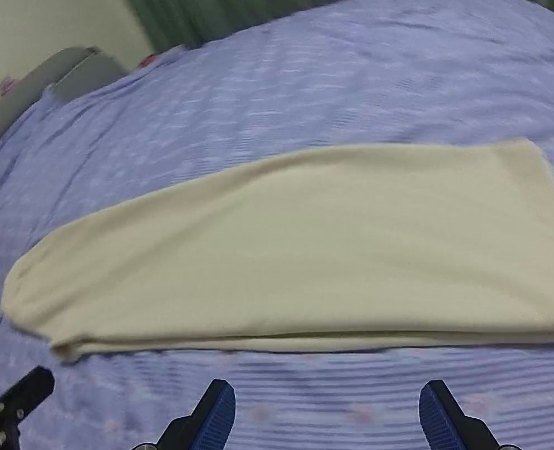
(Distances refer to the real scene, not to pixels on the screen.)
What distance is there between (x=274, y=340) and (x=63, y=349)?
1.080 ft

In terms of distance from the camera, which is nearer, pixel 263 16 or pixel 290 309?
pixel 290 309

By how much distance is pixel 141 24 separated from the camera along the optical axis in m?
2.073

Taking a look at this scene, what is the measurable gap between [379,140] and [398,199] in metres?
0.116

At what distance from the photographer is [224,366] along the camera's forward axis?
29.3cm

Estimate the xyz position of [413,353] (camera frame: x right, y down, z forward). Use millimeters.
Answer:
(103, 96, 234)

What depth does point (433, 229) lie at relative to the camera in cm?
29.5

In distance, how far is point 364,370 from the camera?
24.0 cm

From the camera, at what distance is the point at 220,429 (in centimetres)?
9.0

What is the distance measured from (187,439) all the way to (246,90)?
675mm

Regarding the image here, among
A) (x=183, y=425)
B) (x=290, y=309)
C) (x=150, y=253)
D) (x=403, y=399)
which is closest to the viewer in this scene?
(x=183, y=425)

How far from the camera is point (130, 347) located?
0.354 m

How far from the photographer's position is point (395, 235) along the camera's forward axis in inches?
12.07

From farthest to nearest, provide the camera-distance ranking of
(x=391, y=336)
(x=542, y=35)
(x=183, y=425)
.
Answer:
(x=542, y=35) > (x=391, y=336) > (x=183, y=425)

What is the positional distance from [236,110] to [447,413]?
611 mm

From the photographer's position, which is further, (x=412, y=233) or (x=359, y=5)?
(x=359, y=5)

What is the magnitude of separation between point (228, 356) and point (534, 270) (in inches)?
11.24

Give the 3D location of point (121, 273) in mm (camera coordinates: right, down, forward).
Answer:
(-217, 57, 440)

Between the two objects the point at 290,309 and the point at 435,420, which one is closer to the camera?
the point at 435,420

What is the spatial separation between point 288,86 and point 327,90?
0.307ft

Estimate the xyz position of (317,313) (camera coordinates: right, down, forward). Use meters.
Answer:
(0.034, 0.075, 0.284)

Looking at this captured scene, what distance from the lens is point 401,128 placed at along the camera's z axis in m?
0.417

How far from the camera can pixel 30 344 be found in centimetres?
48.0
